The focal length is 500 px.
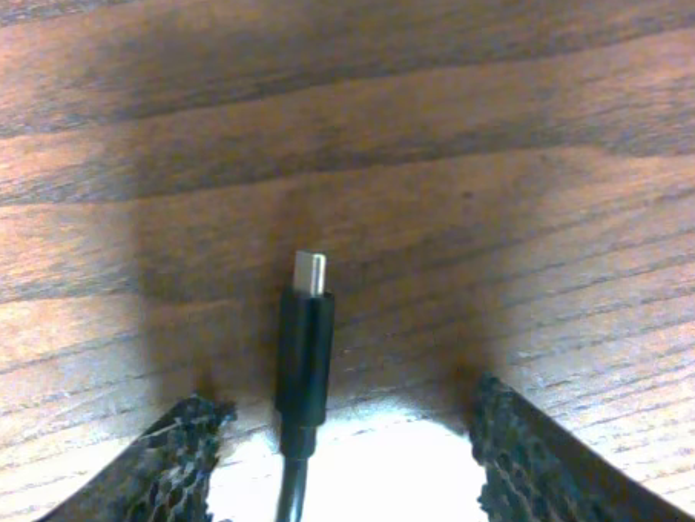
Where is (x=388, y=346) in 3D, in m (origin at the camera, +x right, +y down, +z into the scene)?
(0.008, 0.016, 0.094)

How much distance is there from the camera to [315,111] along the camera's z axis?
8.5 centimetres

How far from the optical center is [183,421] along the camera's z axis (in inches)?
3.28

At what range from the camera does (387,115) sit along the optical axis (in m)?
0.09

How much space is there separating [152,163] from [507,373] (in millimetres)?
76

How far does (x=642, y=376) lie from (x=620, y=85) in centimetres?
5.4

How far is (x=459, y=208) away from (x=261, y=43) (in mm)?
44

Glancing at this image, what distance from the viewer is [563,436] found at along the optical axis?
0.243 ft

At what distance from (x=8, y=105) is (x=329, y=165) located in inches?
2.23

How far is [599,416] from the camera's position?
98 mm

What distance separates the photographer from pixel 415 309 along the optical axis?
0.305 feet

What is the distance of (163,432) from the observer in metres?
0.08

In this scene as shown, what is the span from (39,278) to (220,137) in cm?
4.3

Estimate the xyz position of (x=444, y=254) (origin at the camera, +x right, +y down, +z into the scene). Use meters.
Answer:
(0.017, -0.001, 0.091)

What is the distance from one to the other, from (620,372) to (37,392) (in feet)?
0.37

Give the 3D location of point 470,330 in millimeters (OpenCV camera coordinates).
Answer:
(23, 13, 94)

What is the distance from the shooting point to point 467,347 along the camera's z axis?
0.311 feet

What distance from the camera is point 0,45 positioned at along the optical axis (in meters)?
0.08
